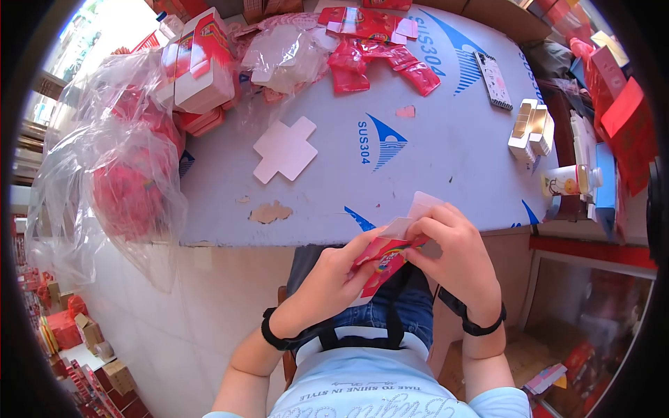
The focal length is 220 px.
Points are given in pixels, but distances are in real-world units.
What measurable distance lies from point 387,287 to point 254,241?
0.839ft

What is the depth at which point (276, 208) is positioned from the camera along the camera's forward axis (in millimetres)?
333

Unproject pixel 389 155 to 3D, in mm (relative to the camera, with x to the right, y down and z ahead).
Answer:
(85, -92, 336)

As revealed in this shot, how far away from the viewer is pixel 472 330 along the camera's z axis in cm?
20.7

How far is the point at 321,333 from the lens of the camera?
0.340 meters

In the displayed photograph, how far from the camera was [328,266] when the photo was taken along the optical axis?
212 millimetres

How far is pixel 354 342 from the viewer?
32.3 cm

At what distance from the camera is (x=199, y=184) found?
33.4cm

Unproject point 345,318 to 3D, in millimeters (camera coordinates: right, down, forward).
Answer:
(16, 204, 374)

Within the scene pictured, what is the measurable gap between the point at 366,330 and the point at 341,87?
42.7 centimetres

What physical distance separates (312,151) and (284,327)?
0.851 ft

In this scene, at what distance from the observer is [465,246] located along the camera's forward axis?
6.82 inches

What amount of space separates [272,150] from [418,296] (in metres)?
0.420

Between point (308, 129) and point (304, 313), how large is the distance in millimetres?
273

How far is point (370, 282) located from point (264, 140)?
27.9cm

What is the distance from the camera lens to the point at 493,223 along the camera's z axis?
336 mm

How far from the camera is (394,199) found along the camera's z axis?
33.5 cm

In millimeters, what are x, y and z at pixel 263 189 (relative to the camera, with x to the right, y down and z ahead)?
(-120, -35, 332)
